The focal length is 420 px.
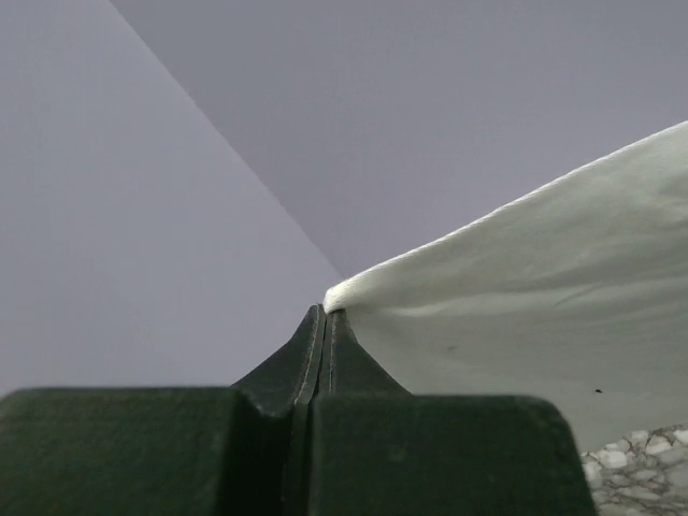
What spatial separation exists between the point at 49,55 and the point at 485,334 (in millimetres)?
531

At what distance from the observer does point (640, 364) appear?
20.2cm

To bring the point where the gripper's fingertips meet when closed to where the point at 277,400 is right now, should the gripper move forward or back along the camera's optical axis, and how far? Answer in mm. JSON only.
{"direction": "back", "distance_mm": 79}

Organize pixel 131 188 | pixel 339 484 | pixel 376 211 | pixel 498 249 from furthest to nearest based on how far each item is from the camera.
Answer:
pixel 376 211
pixel 131 188
pixel 498 249
pixel 339 484

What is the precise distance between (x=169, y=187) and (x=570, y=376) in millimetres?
481

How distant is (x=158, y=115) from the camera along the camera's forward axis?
0.564 meters

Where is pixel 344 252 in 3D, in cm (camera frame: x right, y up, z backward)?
(-0.5, 2.2, -82.3)

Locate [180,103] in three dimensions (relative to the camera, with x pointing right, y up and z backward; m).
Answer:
(-0.247, 0.236, -0.619)

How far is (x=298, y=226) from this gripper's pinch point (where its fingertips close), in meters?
0.646

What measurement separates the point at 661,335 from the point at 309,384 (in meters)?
0.196

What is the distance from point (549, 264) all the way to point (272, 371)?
0.459 ft

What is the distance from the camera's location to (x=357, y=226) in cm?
78.4

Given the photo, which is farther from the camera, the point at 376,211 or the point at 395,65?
the point at 376,211

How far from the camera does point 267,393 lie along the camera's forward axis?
0.244 ft

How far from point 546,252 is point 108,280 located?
0.377 m

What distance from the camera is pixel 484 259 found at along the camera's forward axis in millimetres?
178

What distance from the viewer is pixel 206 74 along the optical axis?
24.90 inches

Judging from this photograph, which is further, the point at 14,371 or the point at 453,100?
the point at 453,100

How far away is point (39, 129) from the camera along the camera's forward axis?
1.312 ft

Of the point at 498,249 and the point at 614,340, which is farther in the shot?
the point at 614,340

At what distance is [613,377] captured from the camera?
0.203 m

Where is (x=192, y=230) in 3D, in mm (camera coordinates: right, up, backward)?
(-192, 41, -523)

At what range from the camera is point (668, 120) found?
0.637 m

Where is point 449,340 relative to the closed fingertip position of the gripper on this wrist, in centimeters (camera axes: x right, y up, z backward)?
(5.4, -1.7, -4.4)

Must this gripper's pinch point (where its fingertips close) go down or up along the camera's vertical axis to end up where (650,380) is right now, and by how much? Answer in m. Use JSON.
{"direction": "down", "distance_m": 0.038}

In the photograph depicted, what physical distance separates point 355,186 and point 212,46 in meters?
0.305

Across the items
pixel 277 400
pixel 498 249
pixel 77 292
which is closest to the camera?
pixel 277 400
